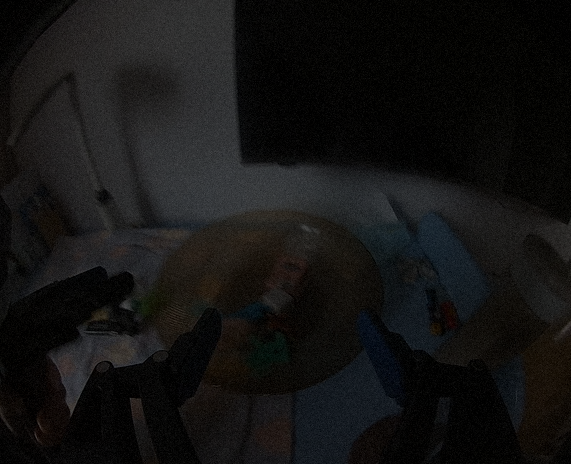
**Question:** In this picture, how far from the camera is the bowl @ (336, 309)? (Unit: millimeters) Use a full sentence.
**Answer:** Seen from the camera, the bowl @ (336, 309) lies at a depth of 279 mm.

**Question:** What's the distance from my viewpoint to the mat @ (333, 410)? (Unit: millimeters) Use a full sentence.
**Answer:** The distance from the camera to the mat @ (333, 410) comes out to 194 mm.

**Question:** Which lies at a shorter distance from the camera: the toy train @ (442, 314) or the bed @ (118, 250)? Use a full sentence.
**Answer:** Out of the toy train @ (442, 314) and the bed @ (118, 250), closest to the camera is the toy train.

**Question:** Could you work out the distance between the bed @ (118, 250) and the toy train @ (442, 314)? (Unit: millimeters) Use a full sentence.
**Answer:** The segment joining the bed @ (118, 250) and the toy train @ (442, 314) has a length of 616 mm.

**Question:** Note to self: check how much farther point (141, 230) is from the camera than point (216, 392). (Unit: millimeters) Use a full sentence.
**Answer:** Along the optical axis, point (141, 230) lies beyond point (216, 392) by 180 mm.

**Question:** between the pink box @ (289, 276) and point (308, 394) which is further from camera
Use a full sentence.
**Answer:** Comparing point (308, 394) and the pink box @ (289, 276), the more distant object is the pink box @ (289, 276).

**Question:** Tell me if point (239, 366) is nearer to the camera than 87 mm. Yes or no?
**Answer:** no

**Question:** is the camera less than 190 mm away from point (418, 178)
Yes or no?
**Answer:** no

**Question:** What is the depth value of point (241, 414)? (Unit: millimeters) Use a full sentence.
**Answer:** From where the picture was taken, point (241, 414) is about 190 mm away.

